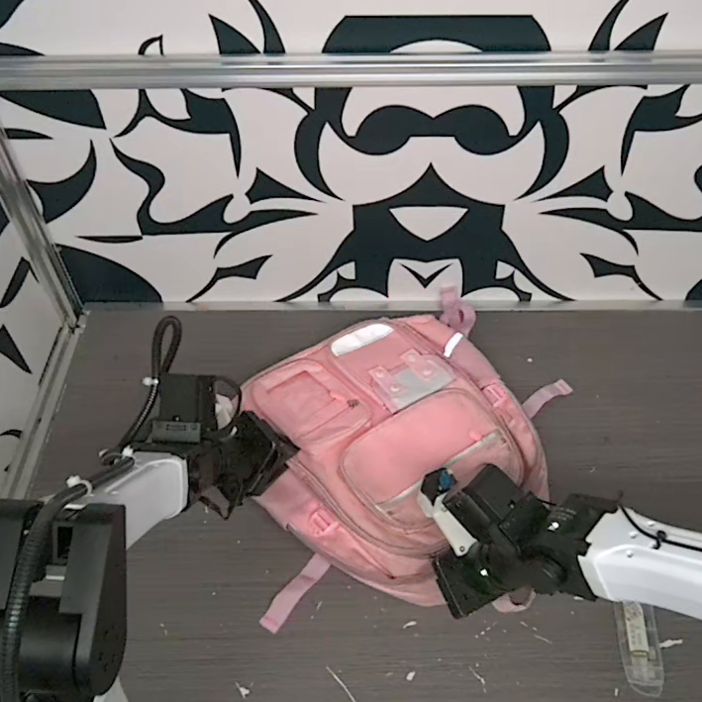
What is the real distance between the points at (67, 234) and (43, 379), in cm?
23.7
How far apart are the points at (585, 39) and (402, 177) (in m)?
0.304
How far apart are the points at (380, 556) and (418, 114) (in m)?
0.593
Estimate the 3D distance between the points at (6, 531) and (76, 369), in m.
0.750
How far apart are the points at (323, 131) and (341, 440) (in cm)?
43.7
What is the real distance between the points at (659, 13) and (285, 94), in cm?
48.3
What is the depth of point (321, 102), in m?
1.015
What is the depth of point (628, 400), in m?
1.136
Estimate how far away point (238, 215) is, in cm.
115.2
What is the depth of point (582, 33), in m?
0.941
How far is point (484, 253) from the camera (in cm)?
120.8
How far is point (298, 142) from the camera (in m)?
1.063
